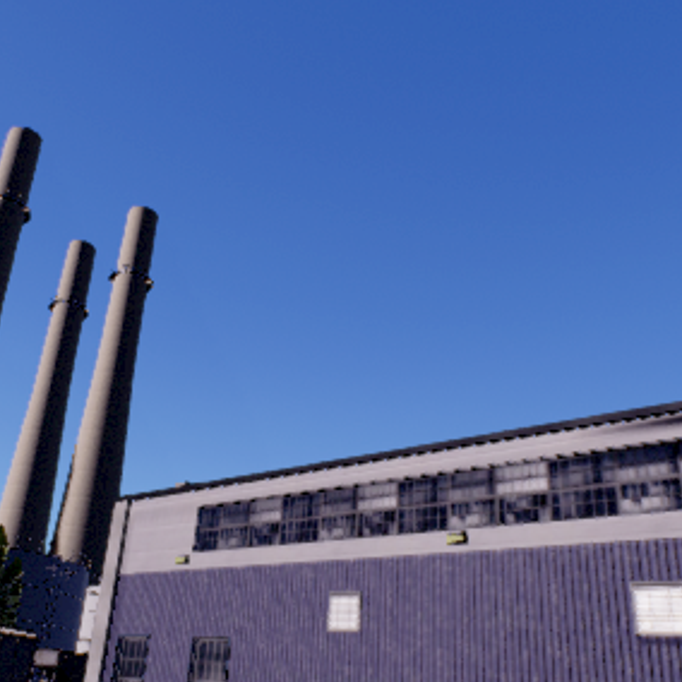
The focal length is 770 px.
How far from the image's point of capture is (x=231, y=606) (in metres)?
21.5

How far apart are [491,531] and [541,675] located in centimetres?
318

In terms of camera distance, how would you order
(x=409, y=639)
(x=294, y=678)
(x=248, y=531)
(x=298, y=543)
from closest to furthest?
(x=409, y=639) < (x=294, y=678) < (x=298, y=543) < (x=248, y=531)

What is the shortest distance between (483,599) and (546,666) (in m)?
1.88

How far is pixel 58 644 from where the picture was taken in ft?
225

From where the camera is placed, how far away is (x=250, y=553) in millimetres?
21897

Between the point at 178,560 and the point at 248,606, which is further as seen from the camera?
the point at 178,560

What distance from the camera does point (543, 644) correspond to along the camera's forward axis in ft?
53.5

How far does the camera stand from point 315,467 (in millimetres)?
21609

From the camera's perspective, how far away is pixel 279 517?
72.2 ft

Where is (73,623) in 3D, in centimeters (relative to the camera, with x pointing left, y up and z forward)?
(2648, -2808, 7111)

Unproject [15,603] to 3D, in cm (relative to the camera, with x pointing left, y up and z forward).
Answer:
(2800, -2284, 6139)

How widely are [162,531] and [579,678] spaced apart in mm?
13790

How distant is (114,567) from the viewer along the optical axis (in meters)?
24.9

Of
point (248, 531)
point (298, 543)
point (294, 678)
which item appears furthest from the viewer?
point (248, 531)

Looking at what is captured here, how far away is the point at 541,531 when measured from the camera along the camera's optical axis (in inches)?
682

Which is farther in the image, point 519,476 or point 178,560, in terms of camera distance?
point 178,560

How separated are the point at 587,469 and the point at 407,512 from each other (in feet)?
14.7

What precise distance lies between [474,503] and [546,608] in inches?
116

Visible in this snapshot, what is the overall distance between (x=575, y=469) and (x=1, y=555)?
58.8m

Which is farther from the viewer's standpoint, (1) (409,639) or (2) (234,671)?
(2) (234,671)

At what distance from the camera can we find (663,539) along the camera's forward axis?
15.9 m

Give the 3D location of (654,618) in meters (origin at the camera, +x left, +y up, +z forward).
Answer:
(-5.78, -5.36, 15.37)
